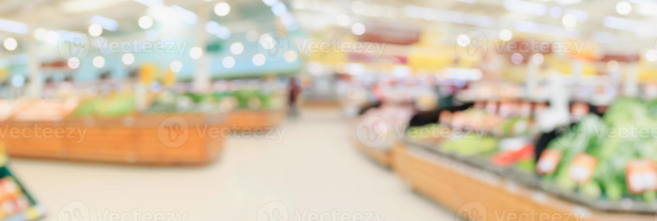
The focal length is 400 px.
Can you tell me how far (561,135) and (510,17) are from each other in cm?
1500

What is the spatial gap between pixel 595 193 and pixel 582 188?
92 mm

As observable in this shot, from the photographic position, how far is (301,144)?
812 centimetres

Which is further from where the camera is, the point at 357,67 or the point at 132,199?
the point at 357,67

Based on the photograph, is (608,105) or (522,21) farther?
(522,21)

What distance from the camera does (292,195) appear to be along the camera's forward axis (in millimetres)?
4233

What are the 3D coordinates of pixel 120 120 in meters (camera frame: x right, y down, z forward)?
(-3.11, 0.15, 5.81)

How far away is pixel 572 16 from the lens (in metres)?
15.8

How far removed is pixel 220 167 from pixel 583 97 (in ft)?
17.9

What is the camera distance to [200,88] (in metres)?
12.6

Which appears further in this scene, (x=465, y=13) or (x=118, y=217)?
(x=465, y=13)

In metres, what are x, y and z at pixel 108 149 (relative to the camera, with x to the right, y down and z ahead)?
(-3.30, 0.58, 5.82)

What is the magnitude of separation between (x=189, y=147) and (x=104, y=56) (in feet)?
56.1

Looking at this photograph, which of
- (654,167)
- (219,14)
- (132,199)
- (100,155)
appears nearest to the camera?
(654,167)

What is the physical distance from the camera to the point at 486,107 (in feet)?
19.2

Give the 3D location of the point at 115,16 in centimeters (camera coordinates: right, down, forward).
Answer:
(-714, -314, 1313)

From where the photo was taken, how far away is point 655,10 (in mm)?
15246

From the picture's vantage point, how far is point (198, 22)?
12595 millimetres

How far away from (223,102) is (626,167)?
29.5ft

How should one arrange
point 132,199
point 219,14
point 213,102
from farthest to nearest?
1. point 219,14
2. point 213,102
3. point 132,199

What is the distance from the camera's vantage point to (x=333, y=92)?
18.9 m

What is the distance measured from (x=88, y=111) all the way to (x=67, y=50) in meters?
16.3

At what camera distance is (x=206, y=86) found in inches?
504
